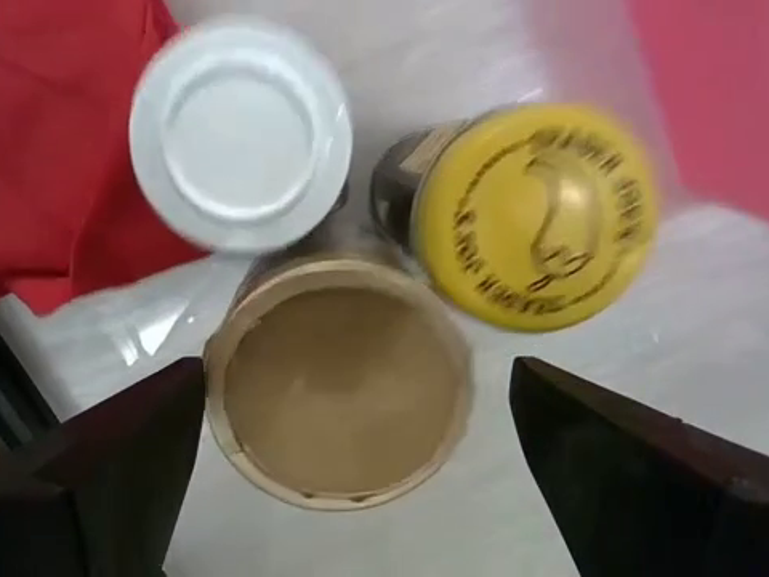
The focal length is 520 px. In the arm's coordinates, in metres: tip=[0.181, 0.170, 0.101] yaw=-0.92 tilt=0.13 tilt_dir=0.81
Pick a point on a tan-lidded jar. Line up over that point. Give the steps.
Tan-lidded jar: at (338, 375)
Spot straight below the gripper: (362, 378)
Gap right in the image ≈ -0.006 m
Gap up in the image ≈ 0.001 m
Image right, in the arm's axes = (cos(yaw), sin(yaw)) = (cos(-0.92), sin(-0.92)) = (0.606, -0.796)
Image up, in the arm's axes = (-sin(yaw), cos(yaw)) = (0.796, 0.606)
Move = gap right × image right + gap up × image up = -0.006 × (0.606, -0.796) + 0.001 × (0.796, 0.606) = (-0.003, 0.005) m
Goal = tip + move = (0.181, 0.170) + (-0.003, 0.005) = (0.178, 0.175) m
Length of the move = √((-0.003)² + 0.005²) = 0.006 m
Lined up already (within 0.02 m)? 0.006 < 0.02, so yes
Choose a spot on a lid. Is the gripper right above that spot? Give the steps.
Lid: at (239, 111)
Spot straight below the gripper: (362, 378)
Gap right in the image ≈ -0.026 m
Gap up in the image ≈ 0.055 m
Image right, in the arm's axes = (cos(yaw), sin(yaw)) = (cos(-0.92), sin(-0.92)) = (0.606, -0.796)
Image up, in the arm's axes = (-sin(yaw), cos(yaw)) = (0.796, 0.606)
Move = gap right × image right + gap up × image up = -0.026 × (0.606, -0.796) + 0.055 × (0.796, 0.606) = (0.028, 0.054) m
Goal = tip + move = (0.181, 0.170) + (0.028, 0.054) = (0.209, 0.224) m
Length of the move = √(0.028² + 0.054²) = 0.061 m
Lined up (within 0.02 m)? 0.061 ≥ 0.02, so no
